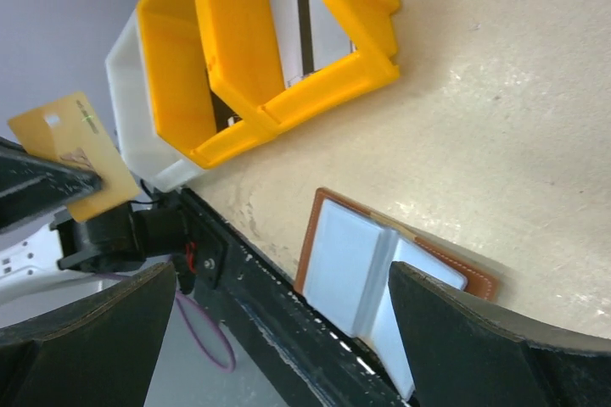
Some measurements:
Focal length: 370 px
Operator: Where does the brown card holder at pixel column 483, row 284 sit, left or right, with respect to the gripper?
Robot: It's right for the brown card holder.
